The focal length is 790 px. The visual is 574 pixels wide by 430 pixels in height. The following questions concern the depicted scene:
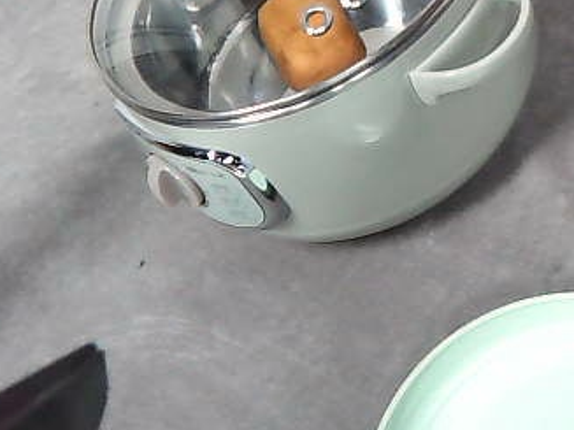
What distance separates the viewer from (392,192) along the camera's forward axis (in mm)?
422

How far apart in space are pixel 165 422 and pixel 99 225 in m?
0.171

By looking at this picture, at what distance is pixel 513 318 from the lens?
15.28 inches

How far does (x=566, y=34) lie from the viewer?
495mm

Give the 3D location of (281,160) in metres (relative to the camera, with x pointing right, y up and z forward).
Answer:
(-0.003, 0.027, 0.401)

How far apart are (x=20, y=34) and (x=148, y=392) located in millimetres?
429

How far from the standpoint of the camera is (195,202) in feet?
1.491

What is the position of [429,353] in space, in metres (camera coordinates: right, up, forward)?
(0.076, -0.075, 0.424)

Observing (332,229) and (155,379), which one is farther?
(155,379)

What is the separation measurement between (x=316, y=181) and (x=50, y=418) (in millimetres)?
310

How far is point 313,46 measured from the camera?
0.451 meters

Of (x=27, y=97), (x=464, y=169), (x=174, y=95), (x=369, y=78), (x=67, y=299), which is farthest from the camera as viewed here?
(x=27, y=97)

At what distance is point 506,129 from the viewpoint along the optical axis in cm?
43.1

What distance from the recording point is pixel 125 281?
1.800 ft

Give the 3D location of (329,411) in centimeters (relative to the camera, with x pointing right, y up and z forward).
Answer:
(2.3, -10.6, 43.3)

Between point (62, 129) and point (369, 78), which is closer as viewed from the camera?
point (369, 78)

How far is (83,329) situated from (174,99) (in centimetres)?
16.8

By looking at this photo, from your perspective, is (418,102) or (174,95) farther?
(174,95)

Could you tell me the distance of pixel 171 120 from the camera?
1.373 ft

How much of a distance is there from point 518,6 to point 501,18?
1.2 cm

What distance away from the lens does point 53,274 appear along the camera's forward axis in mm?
582

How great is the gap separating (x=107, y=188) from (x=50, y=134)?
0.100m

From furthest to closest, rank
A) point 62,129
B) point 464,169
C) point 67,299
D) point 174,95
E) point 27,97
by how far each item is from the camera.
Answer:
point 27,97
point 62,129
point 67,299
point 174,95
point 464,169
